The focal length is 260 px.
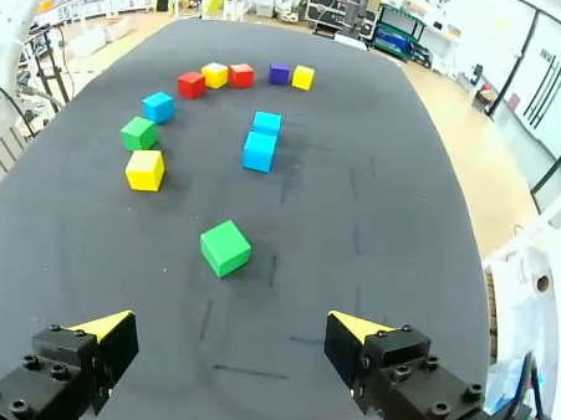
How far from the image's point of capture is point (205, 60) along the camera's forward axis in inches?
17.20

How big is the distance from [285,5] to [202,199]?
4033 mm

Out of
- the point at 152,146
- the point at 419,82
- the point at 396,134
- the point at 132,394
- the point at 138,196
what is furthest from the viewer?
the point at 419,82

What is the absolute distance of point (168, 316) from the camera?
185 mm

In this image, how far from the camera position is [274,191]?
0.28 m

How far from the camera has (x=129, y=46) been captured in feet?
6.92

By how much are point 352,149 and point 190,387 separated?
33.2cm

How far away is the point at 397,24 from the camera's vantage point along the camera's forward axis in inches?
118.30

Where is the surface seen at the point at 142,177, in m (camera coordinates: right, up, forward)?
(-0.133, 0.034, 0.229)

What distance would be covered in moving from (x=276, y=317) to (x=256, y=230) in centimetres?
8.4

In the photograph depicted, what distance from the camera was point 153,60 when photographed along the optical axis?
1.376 feet

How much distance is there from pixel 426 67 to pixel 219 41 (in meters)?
4.33

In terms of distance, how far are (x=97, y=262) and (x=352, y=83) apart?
52.4 centimetres

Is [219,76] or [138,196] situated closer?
[138,196]

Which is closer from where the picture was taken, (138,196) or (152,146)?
(138,196)

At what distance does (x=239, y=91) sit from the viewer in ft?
1.25

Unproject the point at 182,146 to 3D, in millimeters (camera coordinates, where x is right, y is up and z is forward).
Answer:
(-115, 78, 292)

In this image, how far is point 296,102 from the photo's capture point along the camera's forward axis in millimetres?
390

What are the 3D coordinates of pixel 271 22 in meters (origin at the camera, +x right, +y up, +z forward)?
(-0.009, 2.603, 2.981)

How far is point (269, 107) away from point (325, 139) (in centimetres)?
9.6

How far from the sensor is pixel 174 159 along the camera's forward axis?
0.910 ft

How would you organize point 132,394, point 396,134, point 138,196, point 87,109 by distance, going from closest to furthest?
point 132,394 → point 138,196 → point 87,109 → point 396,134

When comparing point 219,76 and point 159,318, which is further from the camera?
point 219,76
